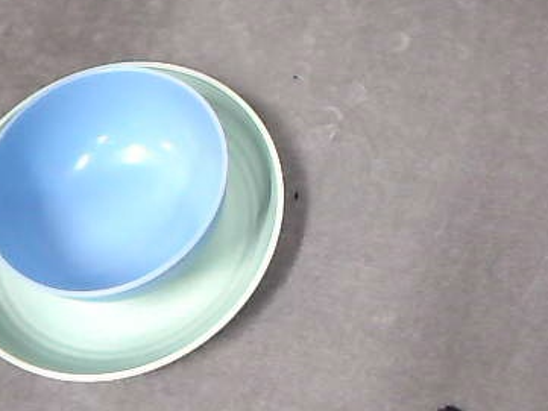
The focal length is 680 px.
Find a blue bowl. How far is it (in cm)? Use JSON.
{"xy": [103, 178], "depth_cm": 42.0}
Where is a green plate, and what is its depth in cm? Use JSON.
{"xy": [125, 335], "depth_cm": 37.5}
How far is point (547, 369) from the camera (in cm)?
32.5
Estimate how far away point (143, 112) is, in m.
0.40
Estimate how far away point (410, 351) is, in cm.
34.2
